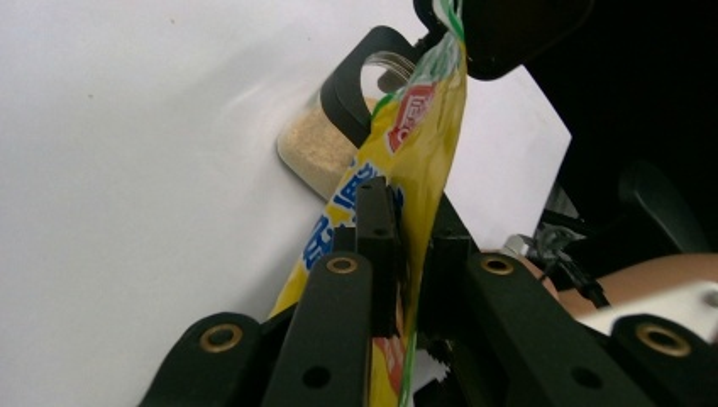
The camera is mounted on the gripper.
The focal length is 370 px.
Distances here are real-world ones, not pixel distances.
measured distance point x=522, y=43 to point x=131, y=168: 220 mm
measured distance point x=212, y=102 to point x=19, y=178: 101 mm
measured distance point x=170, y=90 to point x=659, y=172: 488 mm
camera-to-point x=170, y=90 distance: 214 mm
